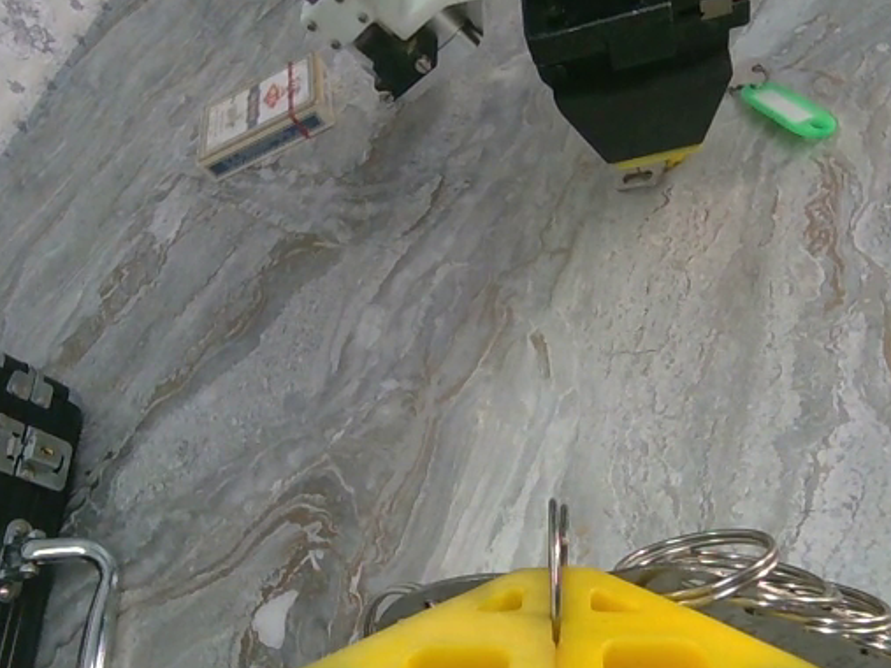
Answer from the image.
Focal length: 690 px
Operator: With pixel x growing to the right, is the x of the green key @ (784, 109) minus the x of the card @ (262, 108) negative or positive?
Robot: Positive.
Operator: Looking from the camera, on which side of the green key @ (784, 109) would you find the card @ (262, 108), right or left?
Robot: Left.
